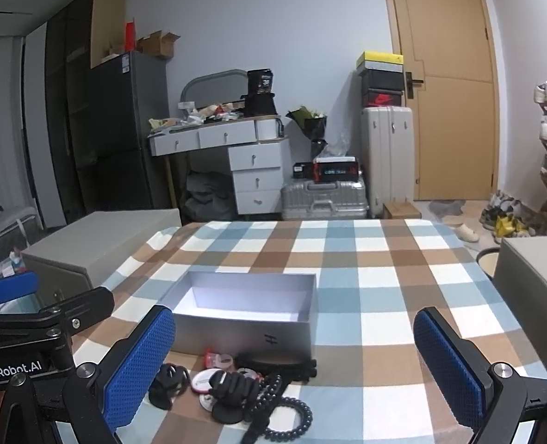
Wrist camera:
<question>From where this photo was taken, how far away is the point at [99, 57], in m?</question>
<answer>1.82 m</answer>
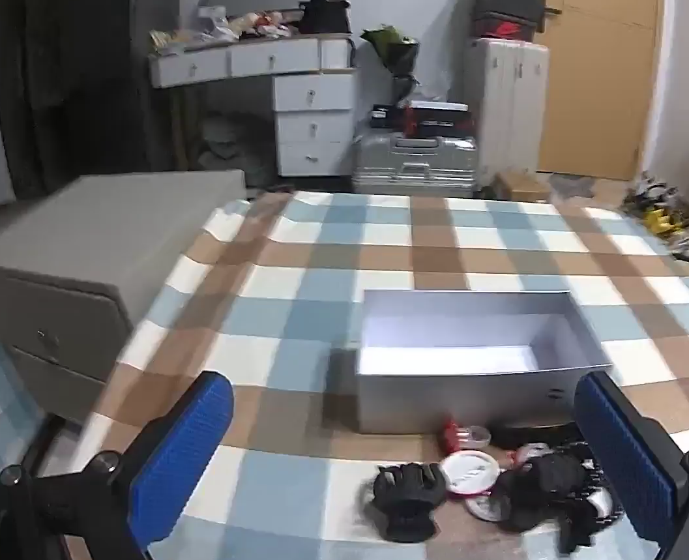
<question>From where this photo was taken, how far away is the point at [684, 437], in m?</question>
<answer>0.22 m</answer>
